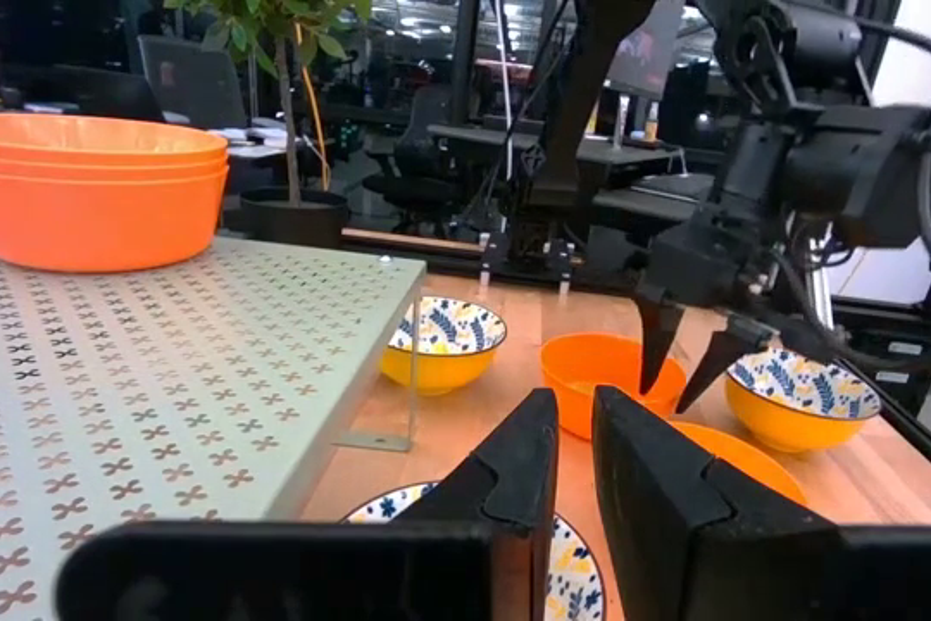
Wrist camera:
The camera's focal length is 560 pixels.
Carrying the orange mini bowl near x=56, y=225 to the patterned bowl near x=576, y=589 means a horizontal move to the right in the frame.
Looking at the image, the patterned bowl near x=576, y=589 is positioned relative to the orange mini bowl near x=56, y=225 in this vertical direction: down.
